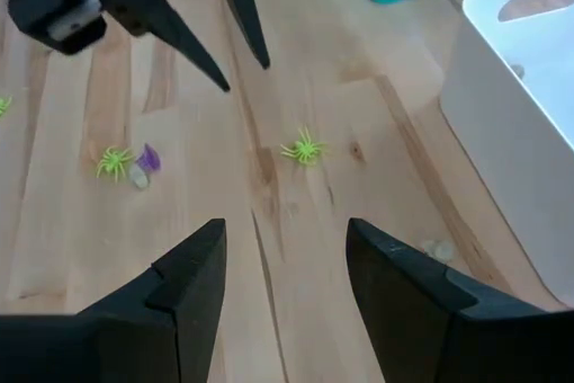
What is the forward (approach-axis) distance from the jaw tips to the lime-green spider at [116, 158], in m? About 0.182 m, forward only.
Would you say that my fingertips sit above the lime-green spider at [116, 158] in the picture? No.
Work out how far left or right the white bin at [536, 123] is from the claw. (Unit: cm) For the white bin at [536, 123]: 12.5 cm right.
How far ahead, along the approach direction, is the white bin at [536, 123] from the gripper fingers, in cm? Roughly 8.0 cm.
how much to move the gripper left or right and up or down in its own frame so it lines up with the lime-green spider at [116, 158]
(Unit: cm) It's 12.5 cm left and 3.1 cm down.
